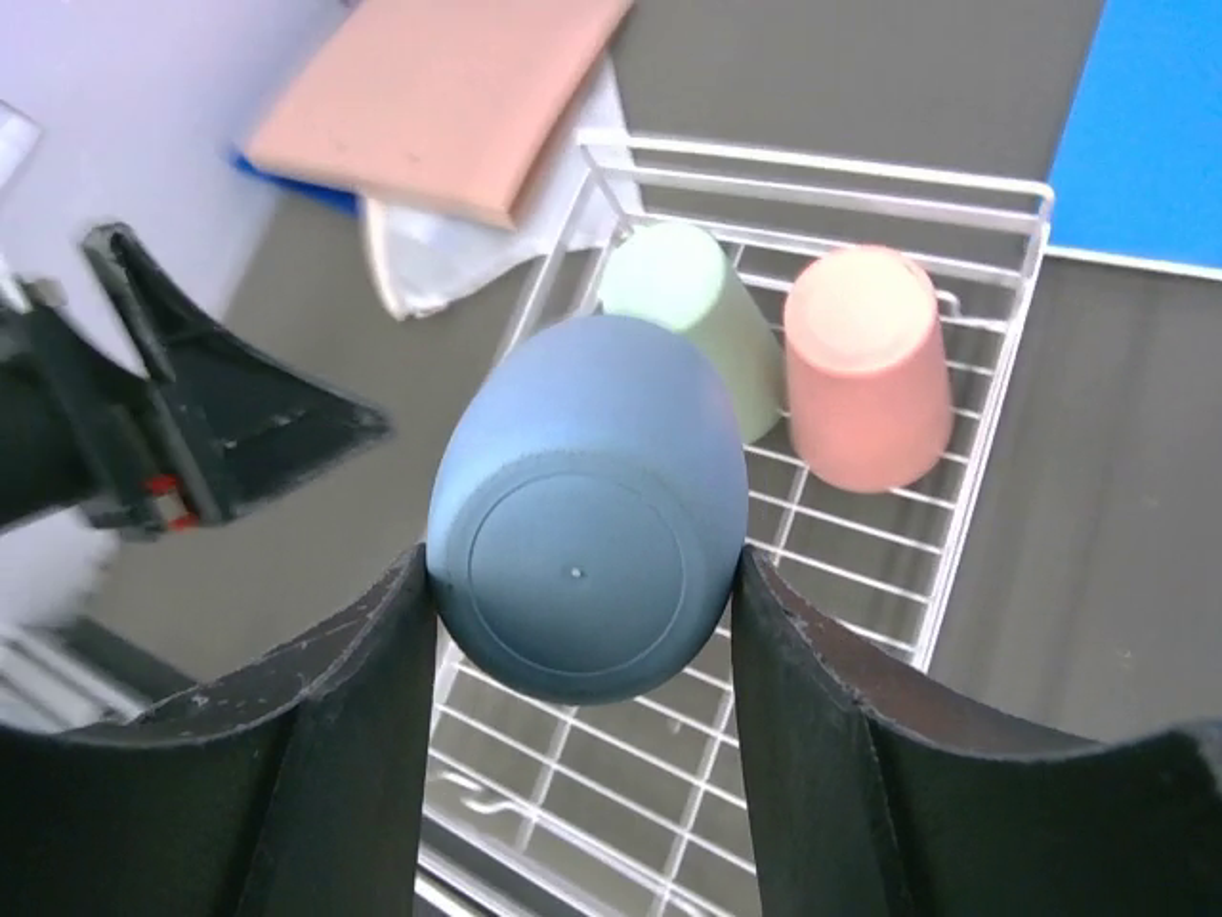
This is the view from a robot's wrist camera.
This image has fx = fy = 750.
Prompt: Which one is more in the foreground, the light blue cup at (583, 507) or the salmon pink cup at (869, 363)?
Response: the light blue cup

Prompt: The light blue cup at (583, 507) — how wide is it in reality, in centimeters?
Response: roughly 5.5 cm

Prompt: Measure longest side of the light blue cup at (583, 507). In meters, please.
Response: roughly 0.079 m

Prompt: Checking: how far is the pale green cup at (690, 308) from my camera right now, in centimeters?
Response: roughly 33.3 cm

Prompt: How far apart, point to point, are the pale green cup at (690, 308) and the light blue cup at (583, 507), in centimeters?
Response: roughly 22.7 cm

